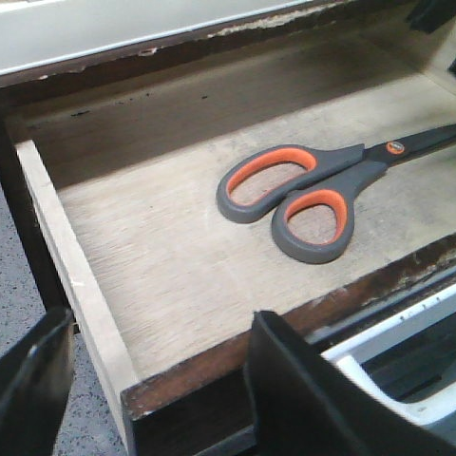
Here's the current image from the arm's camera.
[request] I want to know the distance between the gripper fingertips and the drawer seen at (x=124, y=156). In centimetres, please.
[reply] It measures 19.8 centimetres.
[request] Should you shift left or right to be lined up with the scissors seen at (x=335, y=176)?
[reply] right
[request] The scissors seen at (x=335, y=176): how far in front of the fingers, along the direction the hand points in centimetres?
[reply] I'd say 17.2 centimetres.
